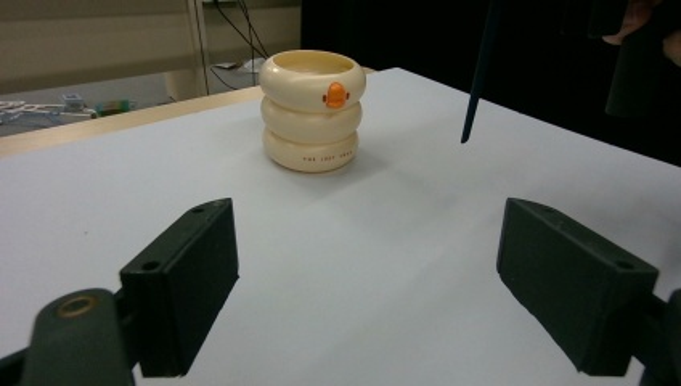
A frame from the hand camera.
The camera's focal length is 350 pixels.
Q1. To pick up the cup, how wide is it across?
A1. 9.8 cm

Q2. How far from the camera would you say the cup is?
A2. 31.6 cm

